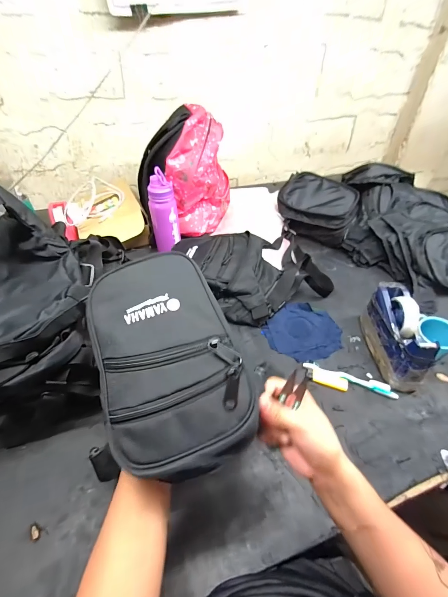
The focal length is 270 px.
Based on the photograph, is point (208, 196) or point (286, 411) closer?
point (286, 411)

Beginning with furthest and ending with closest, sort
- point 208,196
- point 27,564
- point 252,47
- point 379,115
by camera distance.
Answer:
point 379,115
point 252,47
point 208,196
point 27,564

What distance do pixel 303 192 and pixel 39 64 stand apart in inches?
37.22

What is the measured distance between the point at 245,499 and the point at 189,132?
829mm

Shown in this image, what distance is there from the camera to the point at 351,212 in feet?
2.82

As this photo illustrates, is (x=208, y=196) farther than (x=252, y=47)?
No

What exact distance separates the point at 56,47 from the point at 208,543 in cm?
134.1

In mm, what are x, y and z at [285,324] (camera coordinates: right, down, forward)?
(150, 63, 673)

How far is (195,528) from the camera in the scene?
0.40 meters

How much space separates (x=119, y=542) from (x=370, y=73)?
1.65m

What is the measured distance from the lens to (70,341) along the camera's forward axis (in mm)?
414

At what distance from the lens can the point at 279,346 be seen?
0.62 metres

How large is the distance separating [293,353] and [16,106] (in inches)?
46.78

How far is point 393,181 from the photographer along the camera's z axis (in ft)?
2.84

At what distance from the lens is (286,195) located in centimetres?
90.4

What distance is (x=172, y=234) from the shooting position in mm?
833

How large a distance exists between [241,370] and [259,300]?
1.226 ft

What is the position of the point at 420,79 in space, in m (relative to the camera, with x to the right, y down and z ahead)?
(0.853, -0.949, 1.193)

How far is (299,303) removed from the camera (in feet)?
2.31

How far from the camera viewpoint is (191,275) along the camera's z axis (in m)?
0.32

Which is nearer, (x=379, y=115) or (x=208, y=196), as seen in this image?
(x=208, y=196)

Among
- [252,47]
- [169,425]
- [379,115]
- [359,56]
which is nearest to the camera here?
[169,425]

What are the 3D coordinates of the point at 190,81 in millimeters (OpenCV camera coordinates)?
(-125, -800, 1014)
